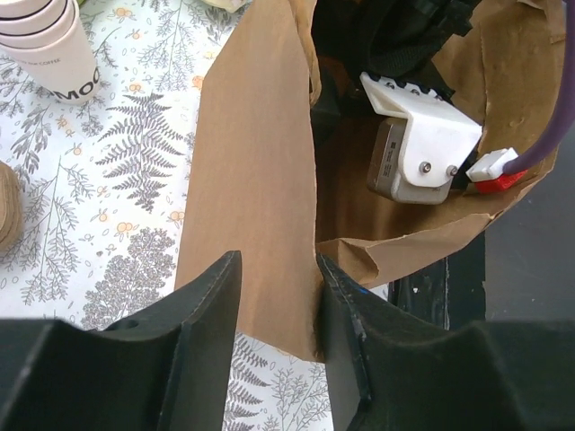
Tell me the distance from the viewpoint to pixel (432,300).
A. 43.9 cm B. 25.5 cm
A
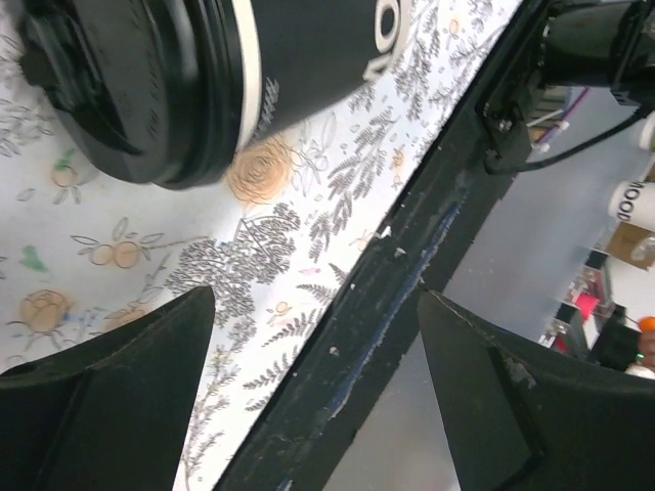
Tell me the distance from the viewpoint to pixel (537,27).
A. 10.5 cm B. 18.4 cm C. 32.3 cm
C
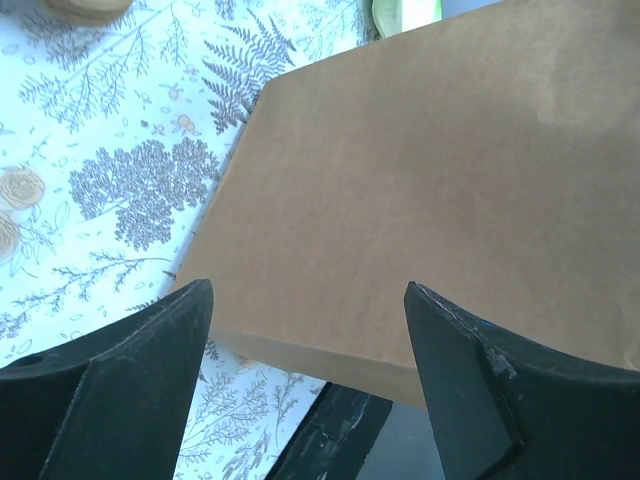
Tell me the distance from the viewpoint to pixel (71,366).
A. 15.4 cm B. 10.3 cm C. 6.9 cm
C
